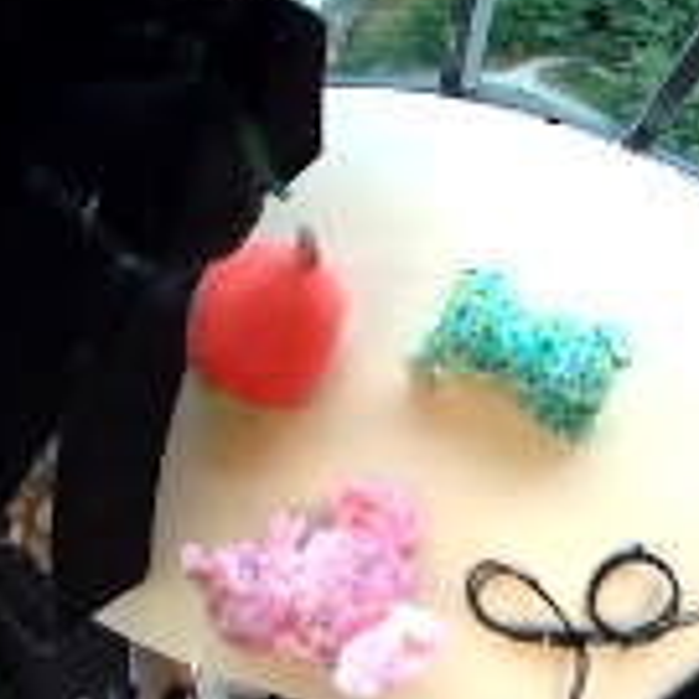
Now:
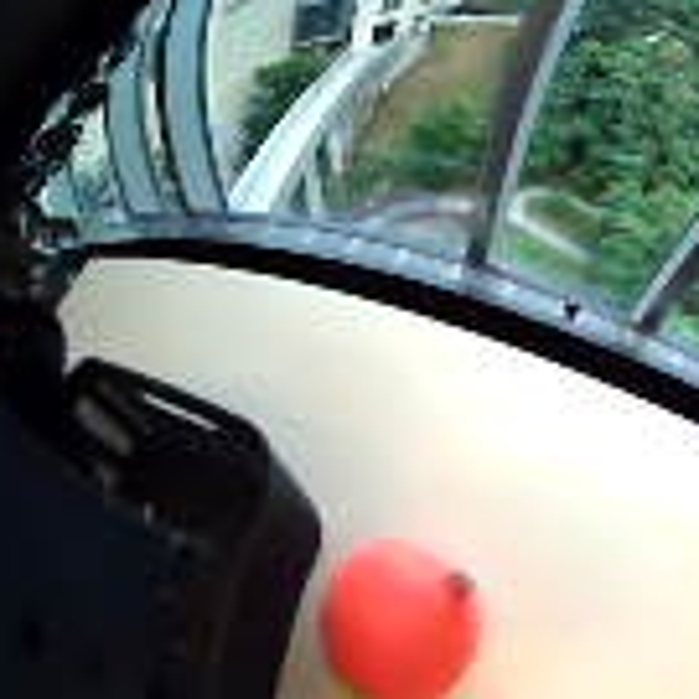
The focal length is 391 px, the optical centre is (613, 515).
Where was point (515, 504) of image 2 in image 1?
[410, 217]
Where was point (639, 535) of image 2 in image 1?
[555, 249]
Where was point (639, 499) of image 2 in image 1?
[559, 213]
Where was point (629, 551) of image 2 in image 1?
[540, 263]
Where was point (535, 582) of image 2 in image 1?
[423, 290]
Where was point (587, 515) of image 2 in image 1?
[492, 225]
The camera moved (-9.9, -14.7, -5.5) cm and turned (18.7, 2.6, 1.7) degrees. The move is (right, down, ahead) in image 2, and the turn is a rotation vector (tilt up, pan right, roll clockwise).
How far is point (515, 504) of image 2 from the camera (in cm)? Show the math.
In image 1: (410, 217)
Lens distortion: too large to triangulate
Depth by eye ≈ 37.3 cm
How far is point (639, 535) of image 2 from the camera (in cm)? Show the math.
In image 1: (555, 249)
Lens distortion: too large to triangulate
Depth by eye ≈ 41.3 cm
